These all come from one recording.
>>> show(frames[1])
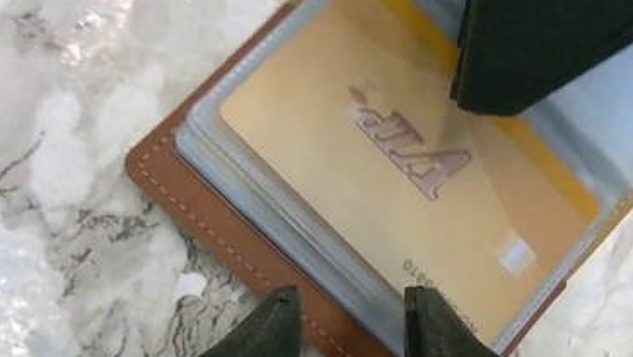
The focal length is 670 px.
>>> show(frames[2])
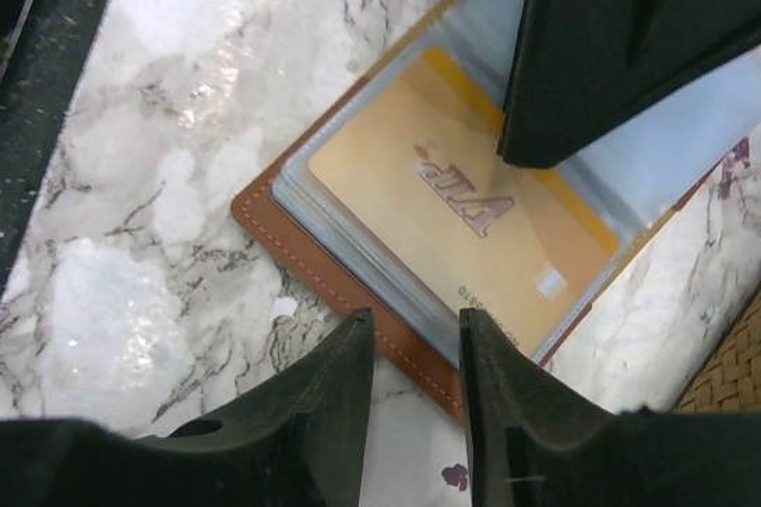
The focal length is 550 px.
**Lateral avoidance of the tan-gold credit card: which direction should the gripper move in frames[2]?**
left

